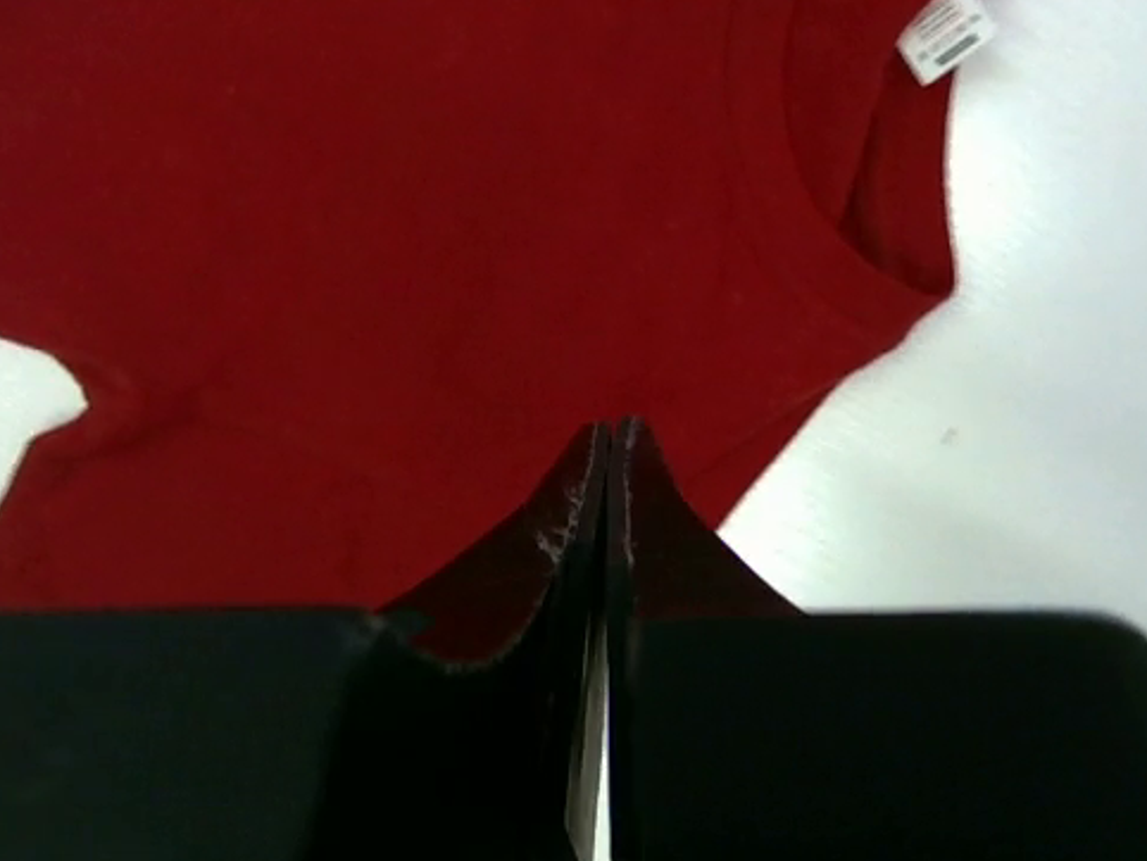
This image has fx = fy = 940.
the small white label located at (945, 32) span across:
2 centimetres
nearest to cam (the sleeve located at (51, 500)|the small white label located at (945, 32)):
the small white label
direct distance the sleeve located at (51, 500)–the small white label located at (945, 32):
34 centimetres
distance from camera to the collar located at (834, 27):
29 centimetres
